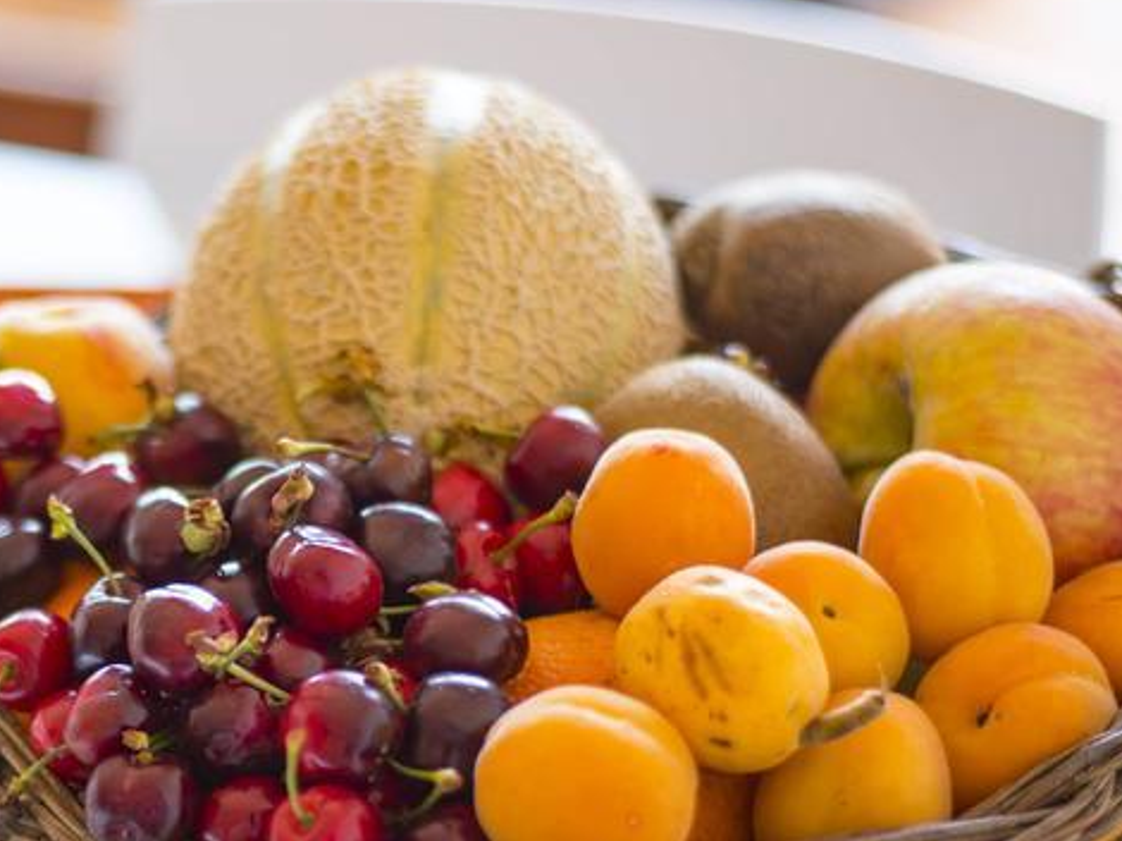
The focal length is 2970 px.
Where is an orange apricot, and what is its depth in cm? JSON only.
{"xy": [586, 784], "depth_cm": 53.7}
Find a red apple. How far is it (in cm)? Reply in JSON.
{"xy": [1018, 400], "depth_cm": 66.8}
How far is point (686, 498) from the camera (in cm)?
59.8
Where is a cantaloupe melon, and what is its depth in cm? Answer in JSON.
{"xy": [423, 266], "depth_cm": 72.5}
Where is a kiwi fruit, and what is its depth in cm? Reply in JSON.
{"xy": [793, 261], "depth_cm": 74.5}
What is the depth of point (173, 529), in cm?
61.8
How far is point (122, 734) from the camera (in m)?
0.571
